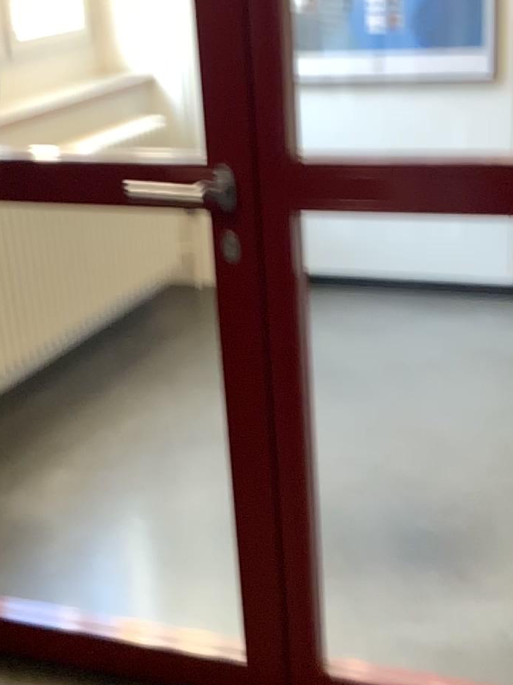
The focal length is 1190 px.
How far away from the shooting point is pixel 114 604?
273cm

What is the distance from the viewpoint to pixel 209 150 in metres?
2.00

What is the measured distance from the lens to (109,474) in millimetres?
3395

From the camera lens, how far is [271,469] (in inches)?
85.5

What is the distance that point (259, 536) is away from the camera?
2.23 metres

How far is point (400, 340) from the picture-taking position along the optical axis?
4.29 meters

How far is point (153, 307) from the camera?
4773 mm

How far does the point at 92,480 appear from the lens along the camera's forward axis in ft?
11.0
